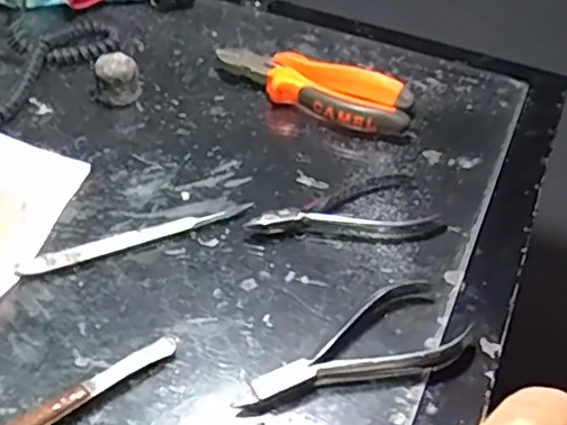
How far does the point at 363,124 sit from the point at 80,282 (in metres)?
0.22

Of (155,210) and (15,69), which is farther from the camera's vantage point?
(15,69)

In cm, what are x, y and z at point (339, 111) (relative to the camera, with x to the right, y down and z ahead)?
(3.9, -7.1, 47.1)

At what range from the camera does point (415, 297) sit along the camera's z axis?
366mm

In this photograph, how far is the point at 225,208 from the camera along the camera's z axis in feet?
1.35

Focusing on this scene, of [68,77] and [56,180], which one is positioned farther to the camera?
[68,77]

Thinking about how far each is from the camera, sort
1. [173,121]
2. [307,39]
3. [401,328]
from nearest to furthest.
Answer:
1. [401,328]
2. [173,121]
3. [307,39]

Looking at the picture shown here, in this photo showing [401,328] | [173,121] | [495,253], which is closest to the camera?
[401,328]

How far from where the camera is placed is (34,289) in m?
0.36

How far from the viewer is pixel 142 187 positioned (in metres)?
0.42

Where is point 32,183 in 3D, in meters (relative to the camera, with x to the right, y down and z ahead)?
(-0.153, -0.017, 0.408)

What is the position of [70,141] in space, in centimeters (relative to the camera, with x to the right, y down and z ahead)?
(-14.5, -4.9, 45.6)

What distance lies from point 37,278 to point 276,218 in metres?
0.14

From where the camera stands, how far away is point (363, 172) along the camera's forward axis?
0.45 m

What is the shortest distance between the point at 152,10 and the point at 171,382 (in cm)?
38.9

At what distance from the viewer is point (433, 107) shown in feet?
1.67

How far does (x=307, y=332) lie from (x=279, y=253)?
0.06 m

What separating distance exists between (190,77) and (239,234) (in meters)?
0.18

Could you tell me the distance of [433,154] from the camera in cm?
46.5

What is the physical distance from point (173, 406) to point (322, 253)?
0.13 m

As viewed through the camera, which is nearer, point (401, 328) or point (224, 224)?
point (401, 328)

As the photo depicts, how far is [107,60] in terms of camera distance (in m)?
0.47

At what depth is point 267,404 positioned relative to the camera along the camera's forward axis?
1.017 feet
